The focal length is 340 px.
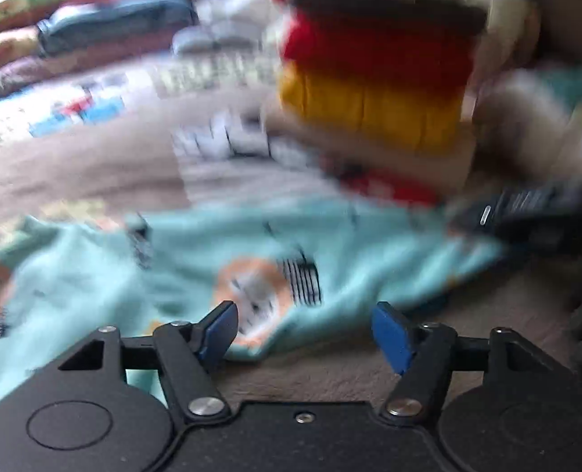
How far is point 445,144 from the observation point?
27.8 cm

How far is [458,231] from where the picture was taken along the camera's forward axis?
0.236m

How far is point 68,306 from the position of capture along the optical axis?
0.171m

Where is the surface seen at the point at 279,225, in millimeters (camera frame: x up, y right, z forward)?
(7, -8, 229)

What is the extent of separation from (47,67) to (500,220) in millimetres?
1217

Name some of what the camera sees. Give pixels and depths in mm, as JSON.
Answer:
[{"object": "blanket-covered bed", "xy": [80, 167], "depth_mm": 315}]

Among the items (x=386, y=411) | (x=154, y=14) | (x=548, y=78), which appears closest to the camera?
(x=386, y=411)

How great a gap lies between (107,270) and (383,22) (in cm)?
29.8

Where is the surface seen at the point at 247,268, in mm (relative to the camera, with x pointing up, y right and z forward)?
(-20, -27, 206)

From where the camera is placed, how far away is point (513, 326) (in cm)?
17.4

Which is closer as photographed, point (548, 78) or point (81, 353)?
point (81, 353)

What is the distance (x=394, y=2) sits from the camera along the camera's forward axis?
0.227 metres

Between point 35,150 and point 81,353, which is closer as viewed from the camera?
point 81,353

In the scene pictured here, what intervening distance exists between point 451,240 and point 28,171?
461mm

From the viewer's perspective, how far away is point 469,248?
21.9cm

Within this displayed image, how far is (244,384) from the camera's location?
0.153 m

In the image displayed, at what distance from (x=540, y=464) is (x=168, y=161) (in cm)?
35.1

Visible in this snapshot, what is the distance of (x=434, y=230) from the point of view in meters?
0.234
